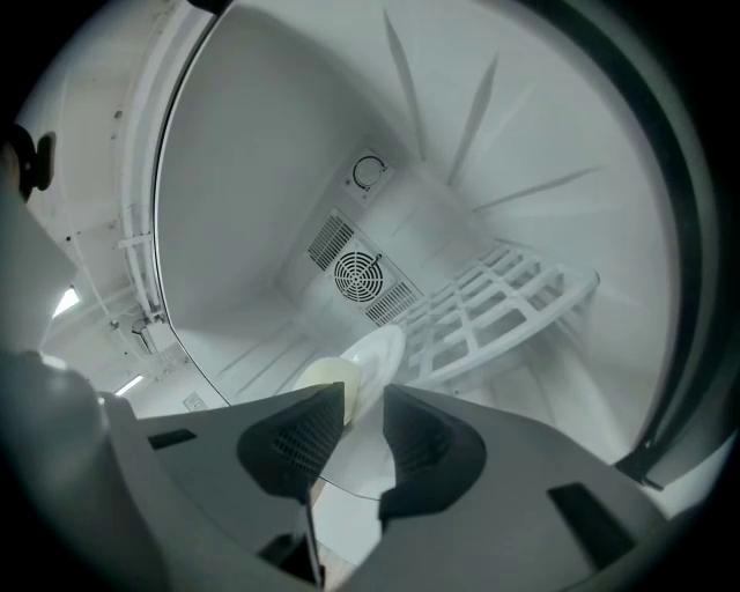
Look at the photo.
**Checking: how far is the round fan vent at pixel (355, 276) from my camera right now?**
The z-distance from the camera to the round fan vent at pixel (355, 276) is 26.7 centimeters.

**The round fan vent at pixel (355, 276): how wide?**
The real width of the round fan vent at pixel (355, 276) is roughly 7.9 centimeters.

